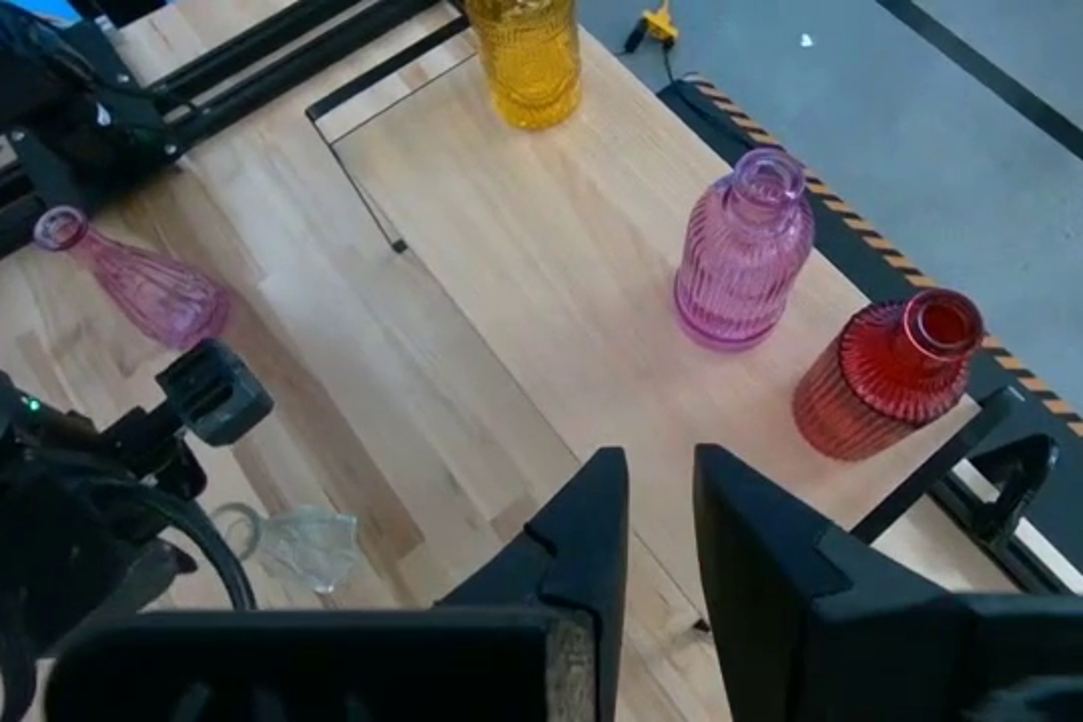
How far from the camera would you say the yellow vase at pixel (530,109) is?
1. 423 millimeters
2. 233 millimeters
1.
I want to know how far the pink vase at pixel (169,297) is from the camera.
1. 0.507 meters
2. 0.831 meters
1.
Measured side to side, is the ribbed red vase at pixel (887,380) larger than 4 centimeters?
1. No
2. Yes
2.
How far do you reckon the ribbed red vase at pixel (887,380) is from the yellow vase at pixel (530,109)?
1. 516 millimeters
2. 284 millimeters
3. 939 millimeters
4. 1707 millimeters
2.
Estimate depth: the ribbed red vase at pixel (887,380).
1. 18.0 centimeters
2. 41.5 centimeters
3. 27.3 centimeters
3.
